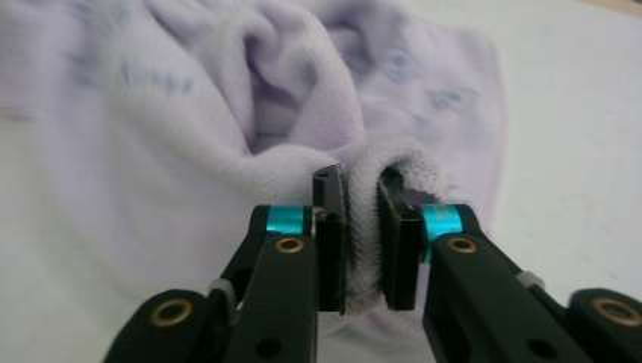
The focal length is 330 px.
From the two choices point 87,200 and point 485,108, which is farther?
point 485,108

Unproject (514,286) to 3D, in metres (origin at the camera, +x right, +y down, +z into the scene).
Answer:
(0.034, 0.019, 0.057)

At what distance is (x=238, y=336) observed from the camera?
0.048 metres

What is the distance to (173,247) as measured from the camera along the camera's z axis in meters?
0.121

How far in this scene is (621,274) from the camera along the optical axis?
14.4 centimetres

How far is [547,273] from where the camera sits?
143mm

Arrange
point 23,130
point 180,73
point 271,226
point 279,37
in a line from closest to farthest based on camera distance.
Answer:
point 271,226 → point 180,73 → point 279,37 → point 23,130

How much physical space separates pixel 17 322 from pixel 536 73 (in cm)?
30.7

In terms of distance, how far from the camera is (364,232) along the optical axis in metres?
0.091

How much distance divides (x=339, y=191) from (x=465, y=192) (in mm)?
101

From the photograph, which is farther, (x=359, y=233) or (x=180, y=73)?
(x=180, y=73)

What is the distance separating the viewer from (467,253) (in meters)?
0.068

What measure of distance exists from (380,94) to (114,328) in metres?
0.160

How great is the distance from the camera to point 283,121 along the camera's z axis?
159mm

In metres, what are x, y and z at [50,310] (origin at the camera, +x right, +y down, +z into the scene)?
(-0.110, 0.053, 0.133)

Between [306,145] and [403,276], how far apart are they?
7.3 cm

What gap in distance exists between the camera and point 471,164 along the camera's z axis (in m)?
0.176

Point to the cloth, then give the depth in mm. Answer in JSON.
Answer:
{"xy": [227, 97], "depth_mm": 148}
